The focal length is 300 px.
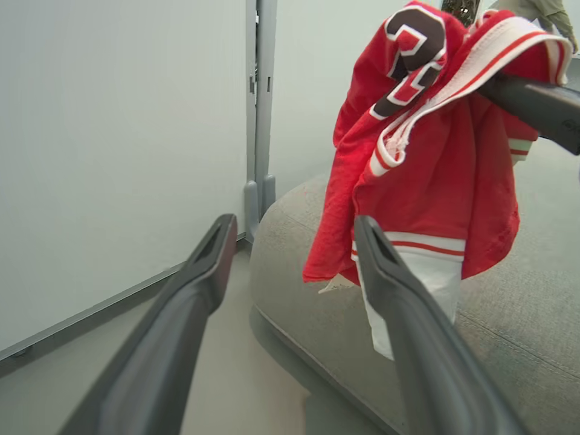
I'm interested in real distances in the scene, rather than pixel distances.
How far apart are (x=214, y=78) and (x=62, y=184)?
1.148 feet

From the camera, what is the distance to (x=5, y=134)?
39.5cm

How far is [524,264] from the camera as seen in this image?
0.376 m

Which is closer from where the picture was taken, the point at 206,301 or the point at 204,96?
the point at 206,301

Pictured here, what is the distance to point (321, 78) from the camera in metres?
0.846

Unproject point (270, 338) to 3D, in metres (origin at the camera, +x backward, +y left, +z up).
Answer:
(-0.670, 0.041, -0.272)

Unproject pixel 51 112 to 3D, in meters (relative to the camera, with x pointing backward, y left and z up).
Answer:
(-0.424, 0.362, 0.160)

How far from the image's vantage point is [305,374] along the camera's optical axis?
0.606 metres

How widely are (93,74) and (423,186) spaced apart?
1.687ft

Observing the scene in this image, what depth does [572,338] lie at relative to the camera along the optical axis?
0.304 metres

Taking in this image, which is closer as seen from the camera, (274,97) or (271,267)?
(271,267)

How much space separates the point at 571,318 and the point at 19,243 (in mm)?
774

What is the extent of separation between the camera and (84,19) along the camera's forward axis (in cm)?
40.4

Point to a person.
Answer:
(550, 12)

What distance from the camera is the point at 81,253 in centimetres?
54.6

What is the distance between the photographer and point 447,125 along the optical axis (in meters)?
0.192

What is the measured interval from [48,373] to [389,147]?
2.415 feet

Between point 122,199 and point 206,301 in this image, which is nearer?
point 206,301
